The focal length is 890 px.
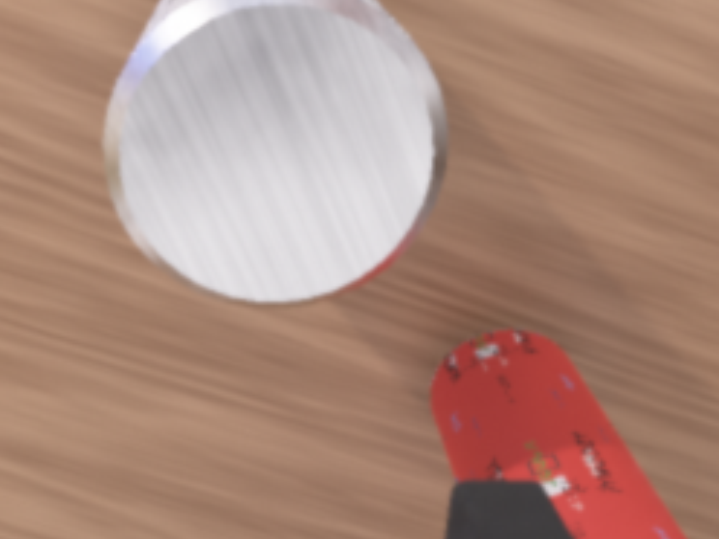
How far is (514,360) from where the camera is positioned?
1.038 feet

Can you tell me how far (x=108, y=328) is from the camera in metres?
0.322

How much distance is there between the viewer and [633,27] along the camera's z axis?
0.299 metres

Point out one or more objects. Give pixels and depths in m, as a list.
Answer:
- can (273,128): 0.185 m

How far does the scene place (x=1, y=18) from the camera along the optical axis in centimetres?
27.0

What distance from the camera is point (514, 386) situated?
30.3cm
